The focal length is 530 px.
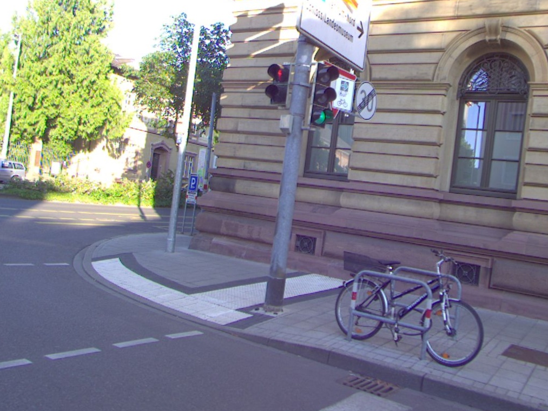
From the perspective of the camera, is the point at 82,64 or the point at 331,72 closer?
the point at 331,72

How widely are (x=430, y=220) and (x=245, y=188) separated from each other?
4026mm

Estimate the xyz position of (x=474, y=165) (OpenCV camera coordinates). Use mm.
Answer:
(3606, -690, 9405)

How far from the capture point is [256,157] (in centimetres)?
1127

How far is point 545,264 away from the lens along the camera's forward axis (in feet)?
26.4

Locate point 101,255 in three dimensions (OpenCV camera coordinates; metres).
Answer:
(-3.31, 0.92, 10.51)

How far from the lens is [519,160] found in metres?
8.96

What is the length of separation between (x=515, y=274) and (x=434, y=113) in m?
2.97

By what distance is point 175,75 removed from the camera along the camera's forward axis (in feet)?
89.3

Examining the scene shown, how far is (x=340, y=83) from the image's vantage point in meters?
7.09

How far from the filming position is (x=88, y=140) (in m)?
42.7

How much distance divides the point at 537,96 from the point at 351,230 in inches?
150

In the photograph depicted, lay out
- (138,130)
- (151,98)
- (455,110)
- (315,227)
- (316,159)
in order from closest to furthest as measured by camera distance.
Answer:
(455,110) → (315,227) → (316,159) → (151,98) → (138,130)

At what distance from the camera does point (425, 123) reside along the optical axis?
9.29 meters

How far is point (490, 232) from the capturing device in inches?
348

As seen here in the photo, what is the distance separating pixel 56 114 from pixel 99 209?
906 inches

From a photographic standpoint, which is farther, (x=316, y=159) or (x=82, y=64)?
(x=82, y=64)

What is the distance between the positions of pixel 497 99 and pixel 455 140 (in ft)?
3.22

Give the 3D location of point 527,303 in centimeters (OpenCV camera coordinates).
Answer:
(391, 145, 805)

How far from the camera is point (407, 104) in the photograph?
944 centimetres

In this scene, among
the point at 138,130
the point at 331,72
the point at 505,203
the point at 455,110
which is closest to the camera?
the point at 331,72

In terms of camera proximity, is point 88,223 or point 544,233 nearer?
point 544,233

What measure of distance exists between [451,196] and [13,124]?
3904 centimetres
